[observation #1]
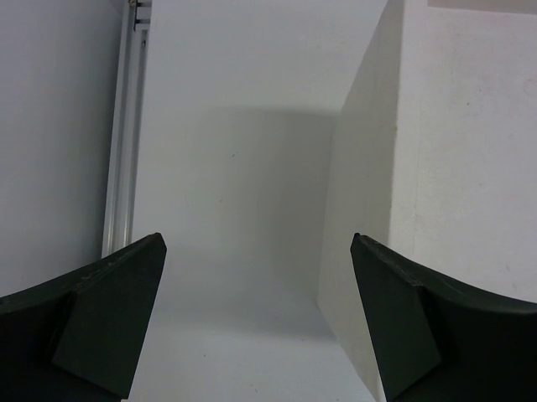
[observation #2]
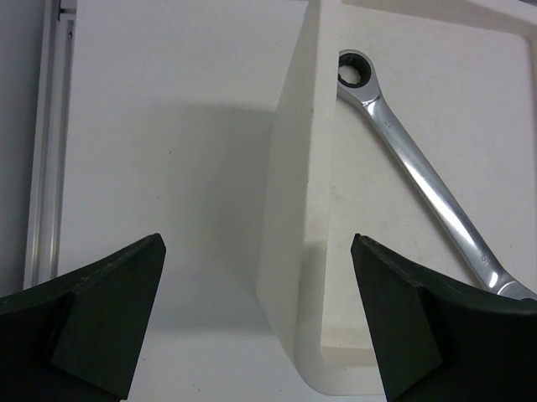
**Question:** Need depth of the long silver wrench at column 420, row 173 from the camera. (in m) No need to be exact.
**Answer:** 0.22 metres

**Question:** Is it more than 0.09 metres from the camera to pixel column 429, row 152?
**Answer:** yep

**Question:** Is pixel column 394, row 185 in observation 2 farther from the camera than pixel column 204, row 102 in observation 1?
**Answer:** nope

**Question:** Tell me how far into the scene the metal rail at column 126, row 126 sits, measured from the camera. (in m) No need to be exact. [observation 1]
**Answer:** 0.51 metres

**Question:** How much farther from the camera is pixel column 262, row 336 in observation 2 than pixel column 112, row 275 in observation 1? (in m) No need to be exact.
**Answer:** 0.32 metres

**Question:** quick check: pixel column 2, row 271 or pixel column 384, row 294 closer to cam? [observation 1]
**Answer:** pixel column 384, row 294

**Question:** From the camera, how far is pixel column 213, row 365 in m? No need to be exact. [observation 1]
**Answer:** 0.42 metres

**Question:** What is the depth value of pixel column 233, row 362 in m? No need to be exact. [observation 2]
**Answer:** 0.41 metres

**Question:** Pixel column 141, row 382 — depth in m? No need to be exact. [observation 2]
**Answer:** 0.39 metres

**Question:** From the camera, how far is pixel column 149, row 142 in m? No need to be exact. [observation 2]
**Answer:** 0.44 metres

